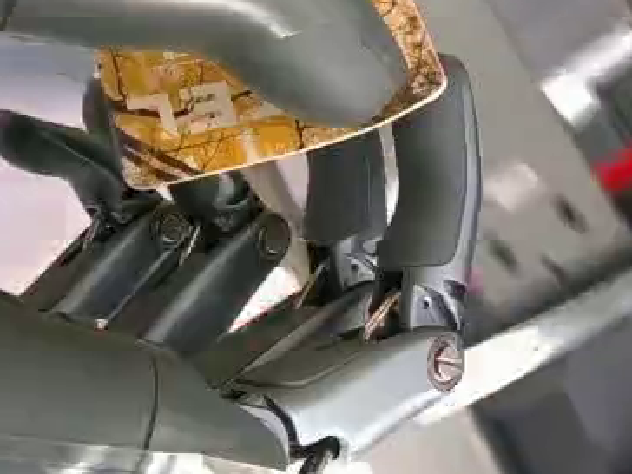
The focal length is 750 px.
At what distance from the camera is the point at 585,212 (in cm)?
93.5

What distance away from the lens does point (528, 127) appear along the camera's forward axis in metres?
0.995

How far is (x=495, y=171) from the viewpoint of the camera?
3.305ft

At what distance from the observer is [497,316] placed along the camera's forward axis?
3.180 feet

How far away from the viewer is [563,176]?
95.9 centimetres
